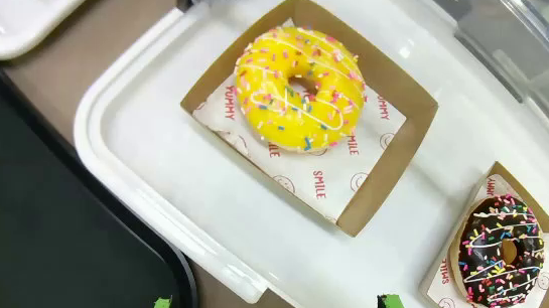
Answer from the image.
The real width of the yellow donut at (299, 122) is roughly 9 cm.
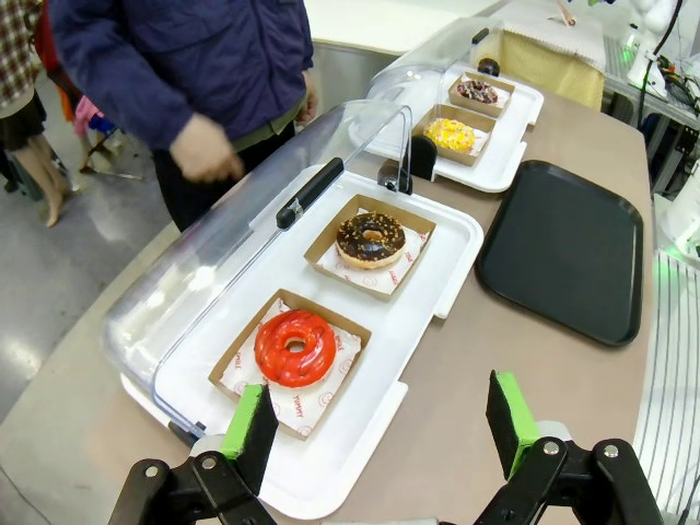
The real width of the red-glazed donut at (286, 366) is roughly 9 cm.
